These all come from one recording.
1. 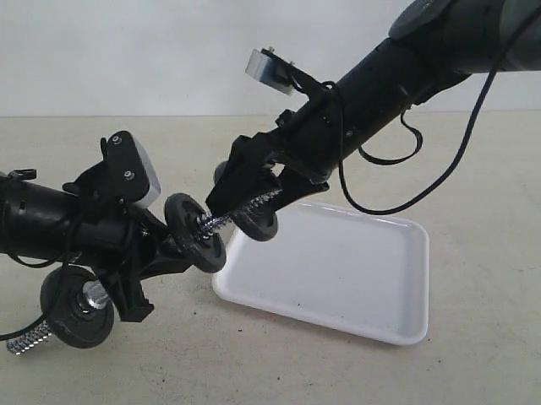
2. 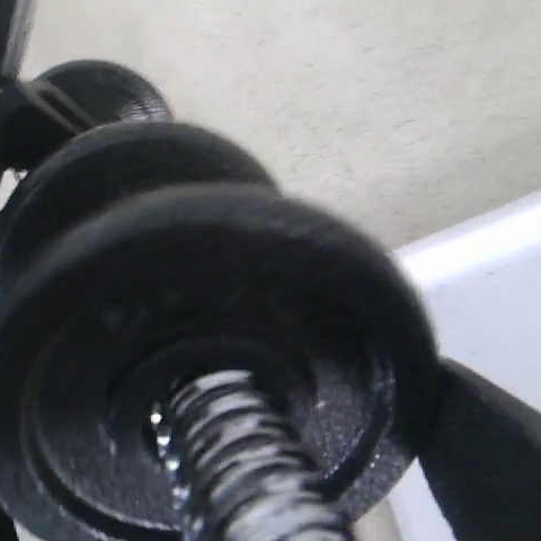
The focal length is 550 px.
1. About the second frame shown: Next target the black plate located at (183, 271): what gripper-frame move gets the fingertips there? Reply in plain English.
0.1 cm left, 3.6 cm up and 1.6 cm back to reach the black plate located at (183, 271).
